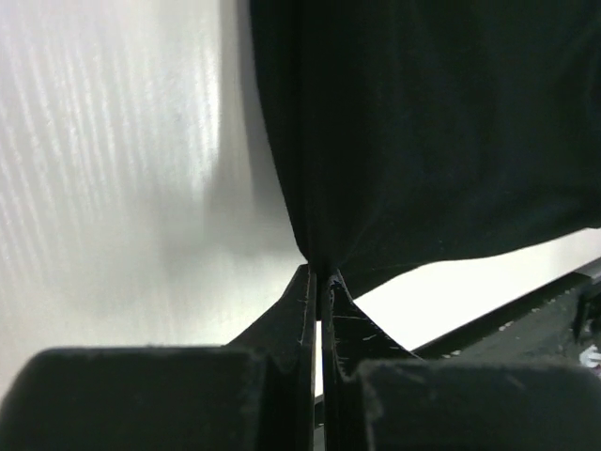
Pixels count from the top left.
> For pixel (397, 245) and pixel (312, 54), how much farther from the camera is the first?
0.04 metres
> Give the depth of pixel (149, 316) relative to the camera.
0.16 metres
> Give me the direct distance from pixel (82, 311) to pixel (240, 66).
0.10 metres
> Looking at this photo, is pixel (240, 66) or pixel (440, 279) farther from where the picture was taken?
pixel (440, 279)
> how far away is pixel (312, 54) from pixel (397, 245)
0.09 metres
